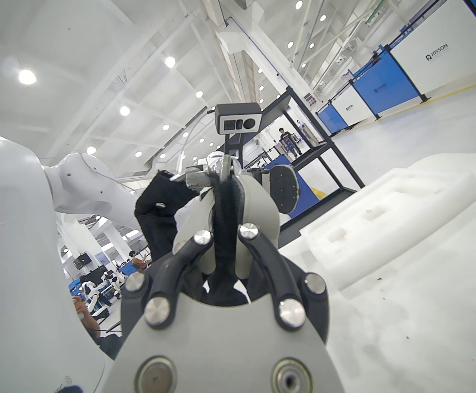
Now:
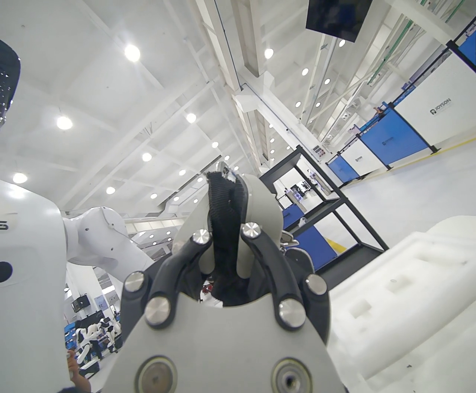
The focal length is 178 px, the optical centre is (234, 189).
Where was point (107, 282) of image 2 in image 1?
[105, 240]
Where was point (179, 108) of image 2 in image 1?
[154, 50]
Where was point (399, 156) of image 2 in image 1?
[389, 105]
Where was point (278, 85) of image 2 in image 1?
[268, 20]
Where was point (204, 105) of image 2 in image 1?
[184, 46]
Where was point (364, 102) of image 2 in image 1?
[360, 45]
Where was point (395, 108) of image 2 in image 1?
[391, 51]
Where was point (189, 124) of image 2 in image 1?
[169, 70]
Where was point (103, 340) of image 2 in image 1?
[110, 289]
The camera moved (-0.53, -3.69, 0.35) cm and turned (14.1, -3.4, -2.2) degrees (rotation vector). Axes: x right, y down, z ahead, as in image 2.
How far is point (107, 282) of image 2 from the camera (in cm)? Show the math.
Match in image 1: (105, 240)
Lens distortion: too large to triangulate
Depth ≈ 488.8 cm
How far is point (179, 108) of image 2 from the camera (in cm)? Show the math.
Match in image 1: (154, 50)
Lens distortion: too large to triangulate
Depth ≈ 411.6 cm
